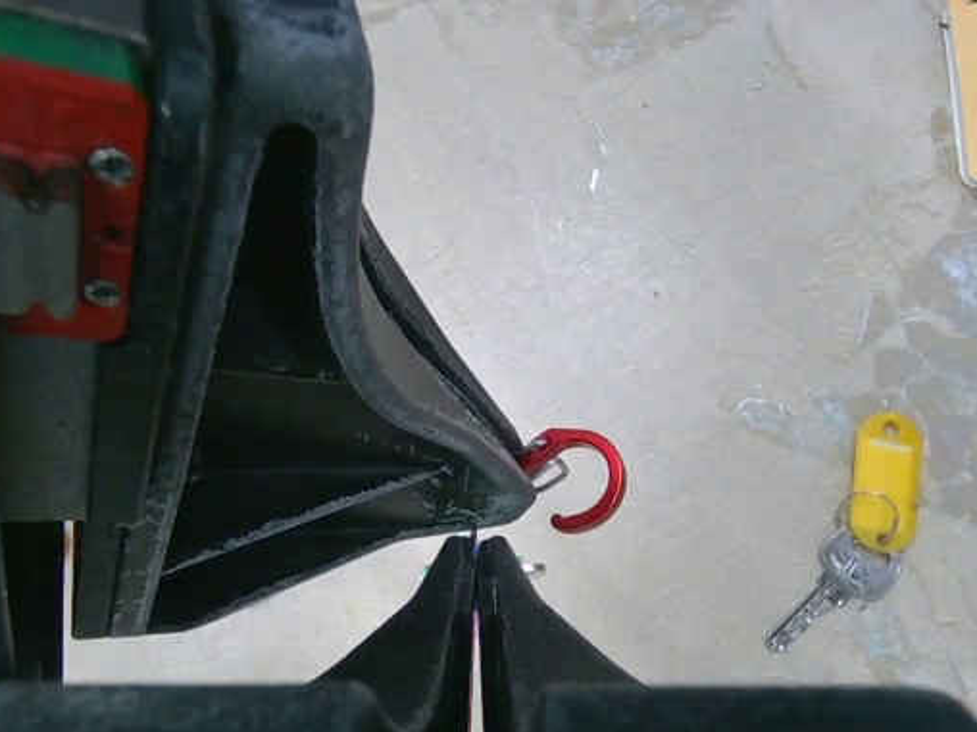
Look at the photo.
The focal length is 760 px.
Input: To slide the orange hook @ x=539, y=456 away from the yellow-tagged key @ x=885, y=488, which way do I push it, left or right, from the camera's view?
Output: left
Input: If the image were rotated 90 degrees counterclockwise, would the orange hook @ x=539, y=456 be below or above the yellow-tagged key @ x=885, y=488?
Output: below
